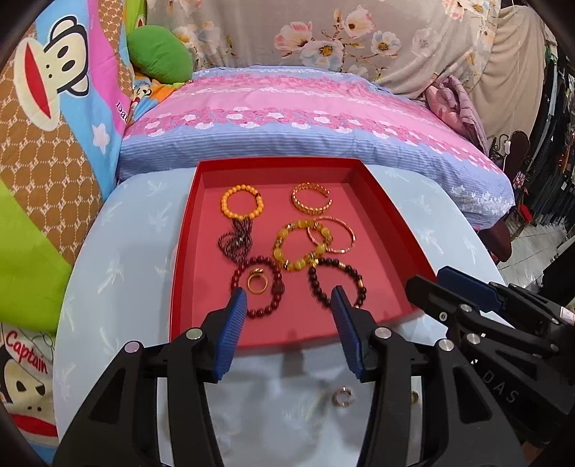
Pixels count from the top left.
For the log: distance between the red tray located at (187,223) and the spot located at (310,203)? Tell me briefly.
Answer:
Looks like 166 mm.
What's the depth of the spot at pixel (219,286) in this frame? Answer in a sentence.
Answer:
The depth is 210 mm.
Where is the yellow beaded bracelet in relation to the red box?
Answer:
The yellow beaded bracelet is inside the red box.
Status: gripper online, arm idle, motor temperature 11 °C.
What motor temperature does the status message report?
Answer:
The status message reports a motor temperature of 11 °C.
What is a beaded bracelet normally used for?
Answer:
It is worn around the wrist as jewellery.
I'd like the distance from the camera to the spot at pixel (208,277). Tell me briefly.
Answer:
Estimated at 215 mm.
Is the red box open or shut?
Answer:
Open
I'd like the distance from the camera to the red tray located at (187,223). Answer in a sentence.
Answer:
That's 209 mm.
